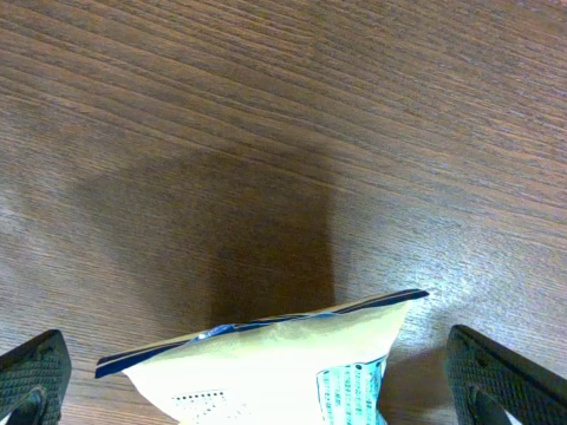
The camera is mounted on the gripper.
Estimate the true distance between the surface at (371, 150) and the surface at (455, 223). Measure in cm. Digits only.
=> 6.4
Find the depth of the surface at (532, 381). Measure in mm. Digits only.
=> 73
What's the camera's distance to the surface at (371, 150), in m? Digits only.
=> 0.189
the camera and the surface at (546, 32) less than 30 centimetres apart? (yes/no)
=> Yes.
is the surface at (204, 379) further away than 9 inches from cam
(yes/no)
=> No.
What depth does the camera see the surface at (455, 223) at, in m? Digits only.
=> 0.209
